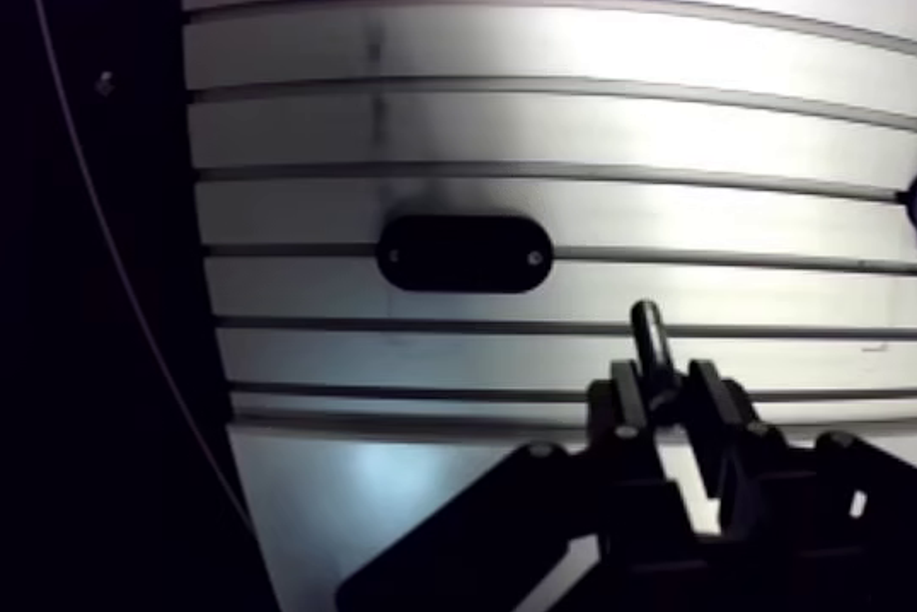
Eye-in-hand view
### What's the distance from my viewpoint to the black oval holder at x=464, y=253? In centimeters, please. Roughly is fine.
roughly 37 centimeters

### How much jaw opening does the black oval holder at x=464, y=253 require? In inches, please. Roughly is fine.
roughly 2 inches

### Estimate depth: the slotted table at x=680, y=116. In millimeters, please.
roughly 357 millimeters

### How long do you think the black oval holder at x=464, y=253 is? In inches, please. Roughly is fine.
roughly 4 inches

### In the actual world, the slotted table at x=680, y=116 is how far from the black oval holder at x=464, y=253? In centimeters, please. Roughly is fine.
roughly 15 centimeters

